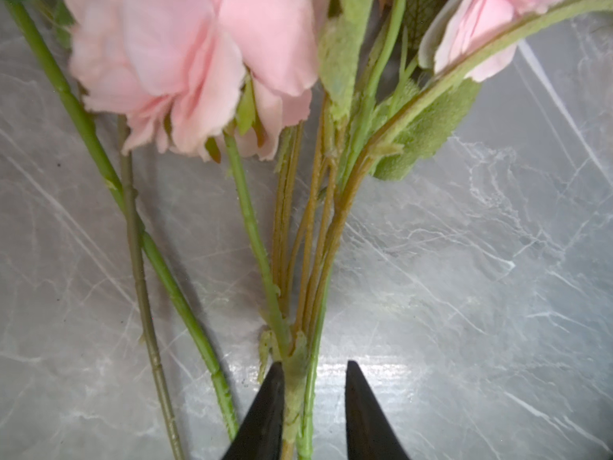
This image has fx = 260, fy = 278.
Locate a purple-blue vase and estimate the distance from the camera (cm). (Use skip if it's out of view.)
skip
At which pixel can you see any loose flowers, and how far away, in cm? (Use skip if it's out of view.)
(175,67), 7 cm
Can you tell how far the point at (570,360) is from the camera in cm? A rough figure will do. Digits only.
14
